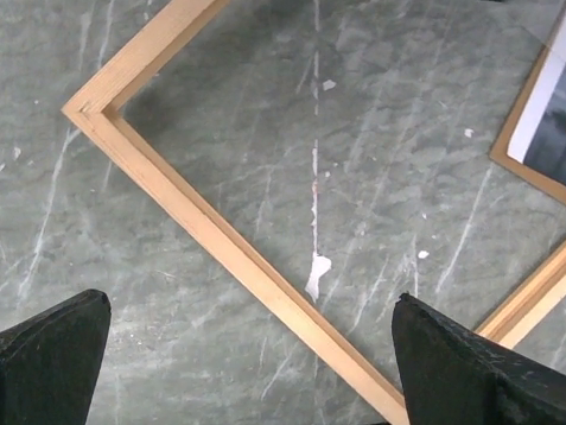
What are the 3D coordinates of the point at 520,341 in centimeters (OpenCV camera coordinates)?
(19.3, 10.5, 41.4)

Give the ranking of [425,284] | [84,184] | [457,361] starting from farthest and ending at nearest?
[425,284] > [84,184] > [457,361]

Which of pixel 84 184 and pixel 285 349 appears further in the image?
pixel 285 349

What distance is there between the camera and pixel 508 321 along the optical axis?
40.1 centimetres

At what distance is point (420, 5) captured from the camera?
36.2cm

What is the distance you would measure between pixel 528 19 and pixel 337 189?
18.7cm

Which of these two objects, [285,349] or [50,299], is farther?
[285,349]

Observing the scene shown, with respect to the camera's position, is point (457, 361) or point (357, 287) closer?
point (457, 361)

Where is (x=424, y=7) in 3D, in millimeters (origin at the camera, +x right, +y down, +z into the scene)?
(97, -141, 362)

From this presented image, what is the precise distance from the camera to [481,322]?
0.403m

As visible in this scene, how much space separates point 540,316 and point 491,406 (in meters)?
0.359

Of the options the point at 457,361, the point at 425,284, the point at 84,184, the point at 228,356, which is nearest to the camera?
the point at 457,361

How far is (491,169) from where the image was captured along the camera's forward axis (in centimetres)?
38.9

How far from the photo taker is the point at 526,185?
0.397m

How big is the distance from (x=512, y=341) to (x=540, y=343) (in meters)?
0.039

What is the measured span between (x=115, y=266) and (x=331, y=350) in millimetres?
160

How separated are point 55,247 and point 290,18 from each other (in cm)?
21.4

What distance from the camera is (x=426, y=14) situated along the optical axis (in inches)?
14.31

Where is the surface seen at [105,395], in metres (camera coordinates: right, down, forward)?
(-0.123, 0.127, 0.344)

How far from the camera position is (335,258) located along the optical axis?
1.213 feet

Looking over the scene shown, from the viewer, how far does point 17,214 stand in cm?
31.8

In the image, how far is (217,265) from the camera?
1.152 ft

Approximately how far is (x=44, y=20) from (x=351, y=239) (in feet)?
0.799
